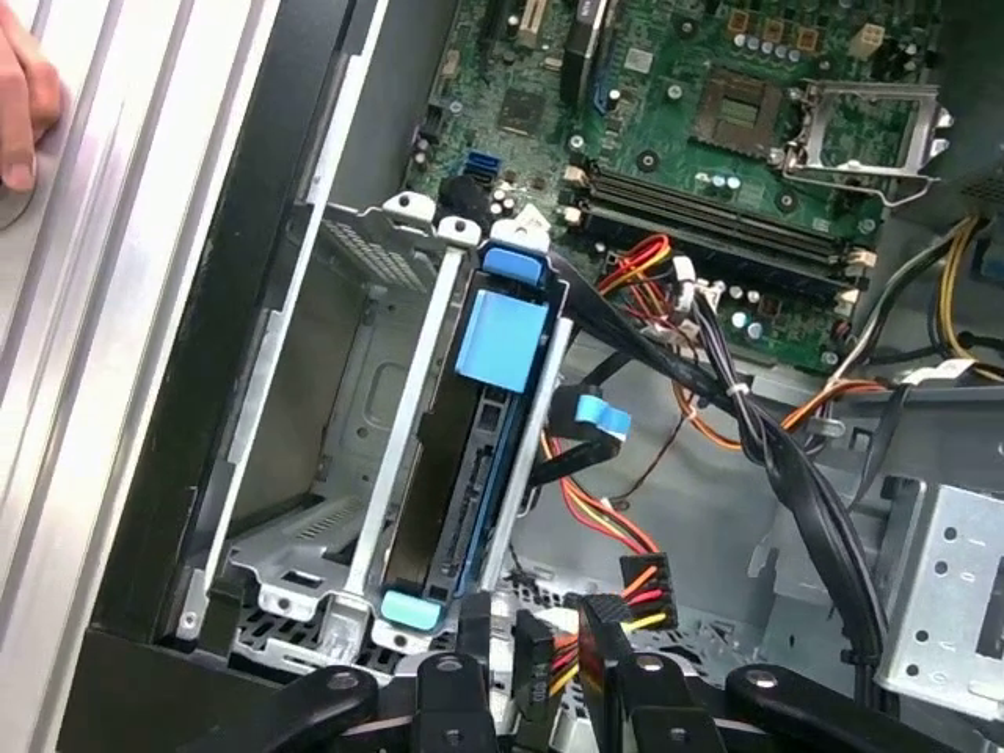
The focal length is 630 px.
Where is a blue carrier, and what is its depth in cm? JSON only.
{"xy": [502, 339], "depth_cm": 18.3}
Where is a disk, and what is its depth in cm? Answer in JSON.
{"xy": [480, 455], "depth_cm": 18.8}
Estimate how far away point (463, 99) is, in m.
0.328
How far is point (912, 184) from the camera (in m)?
0.299
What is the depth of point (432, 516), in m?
0.187
